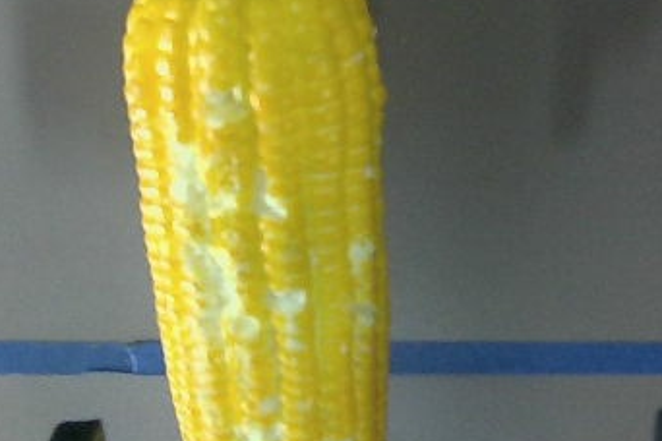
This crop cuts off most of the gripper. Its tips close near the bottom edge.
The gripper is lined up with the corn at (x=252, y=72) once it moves 2.1 centimeters to the left and 6.5 centimeters up.
